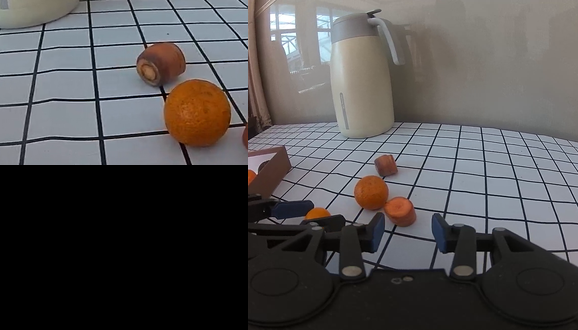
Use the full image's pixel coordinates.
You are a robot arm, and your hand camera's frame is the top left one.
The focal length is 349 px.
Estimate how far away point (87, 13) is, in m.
0.368
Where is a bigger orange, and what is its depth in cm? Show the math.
Pixel: (197, 112)
Endpoints: (163, 113), (231, 113)
Size in the image = 231 - 163 = 68 px
Physical size ~ 3.9 cm
Distance = focal length * physical size / size in the image = 349 * 3.9 / 68 = 20.0 cm
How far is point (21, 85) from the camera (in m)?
0.254
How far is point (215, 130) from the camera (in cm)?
19.0
